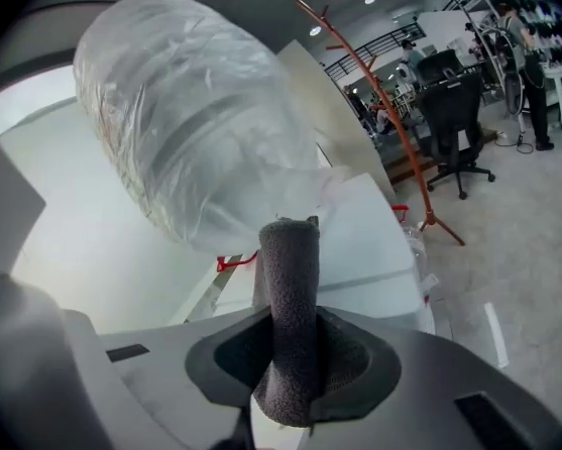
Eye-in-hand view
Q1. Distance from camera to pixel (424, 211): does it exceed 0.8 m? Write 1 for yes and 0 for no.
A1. 1

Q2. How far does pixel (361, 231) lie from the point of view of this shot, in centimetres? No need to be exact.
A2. 14 cm.

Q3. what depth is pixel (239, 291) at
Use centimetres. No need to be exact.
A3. The camera is 21 cm from pixel (239, 291).

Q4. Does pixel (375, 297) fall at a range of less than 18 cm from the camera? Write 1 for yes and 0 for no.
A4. 1

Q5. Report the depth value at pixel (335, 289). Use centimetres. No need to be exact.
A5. That's 11 cm.

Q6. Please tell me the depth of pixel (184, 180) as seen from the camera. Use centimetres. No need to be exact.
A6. The camera is 13 cm from pixel (184, 180).

